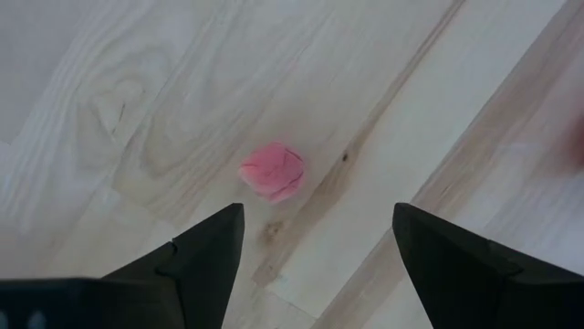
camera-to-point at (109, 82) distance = 14.6 cm
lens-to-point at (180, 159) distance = 15.4 cm
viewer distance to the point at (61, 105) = 14.6 cm
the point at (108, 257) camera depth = 16.0 cm
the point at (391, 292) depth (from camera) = 17.4 cm
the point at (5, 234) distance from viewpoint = 15.5 cm
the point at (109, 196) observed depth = 15.5 cm
